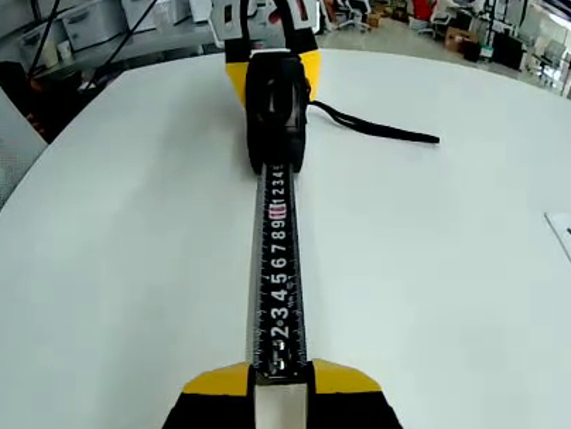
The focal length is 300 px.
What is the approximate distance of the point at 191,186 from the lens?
0.760ft

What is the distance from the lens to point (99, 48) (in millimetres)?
958

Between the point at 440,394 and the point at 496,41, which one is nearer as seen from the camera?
the point at 440,394

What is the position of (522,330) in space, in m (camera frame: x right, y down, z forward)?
(0.151, 0.072, 0.135)

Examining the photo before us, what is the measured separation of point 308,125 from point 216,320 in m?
0.214

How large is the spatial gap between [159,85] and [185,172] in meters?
0.257

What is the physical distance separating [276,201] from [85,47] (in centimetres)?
149.6

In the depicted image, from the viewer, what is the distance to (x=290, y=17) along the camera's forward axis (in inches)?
8.47

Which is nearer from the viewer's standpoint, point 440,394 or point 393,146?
point 440,394

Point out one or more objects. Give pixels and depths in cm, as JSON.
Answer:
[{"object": "case", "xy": [277, 115], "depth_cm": 20.8}, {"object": "blade", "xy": [277, 268], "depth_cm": 15.7}]

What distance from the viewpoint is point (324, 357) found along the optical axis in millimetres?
138

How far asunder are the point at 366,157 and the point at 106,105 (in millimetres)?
384

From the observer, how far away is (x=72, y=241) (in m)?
0.192

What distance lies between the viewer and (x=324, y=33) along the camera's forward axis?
11.433 feet

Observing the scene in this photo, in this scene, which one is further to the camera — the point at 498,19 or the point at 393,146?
the point at 498,19

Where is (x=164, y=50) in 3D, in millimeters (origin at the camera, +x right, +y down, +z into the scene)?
(-428, -587, 885)

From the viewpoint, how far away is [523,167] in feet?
0.829

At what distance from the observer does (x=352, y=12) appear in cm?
340.5
